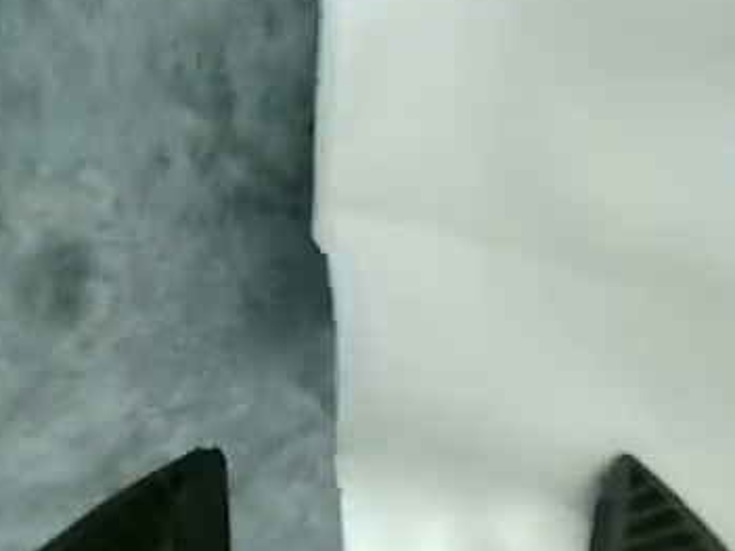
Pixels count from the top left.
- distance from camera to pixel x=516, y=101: 5.4 inches
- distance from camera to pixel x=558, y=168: 5.5 inches
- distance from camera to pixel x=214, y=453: 4.8 inches
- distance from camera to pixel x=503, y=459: 5.5 inches
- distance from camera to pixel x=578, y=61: 5.4 inches
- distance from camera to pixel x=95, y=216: 5.3 inches
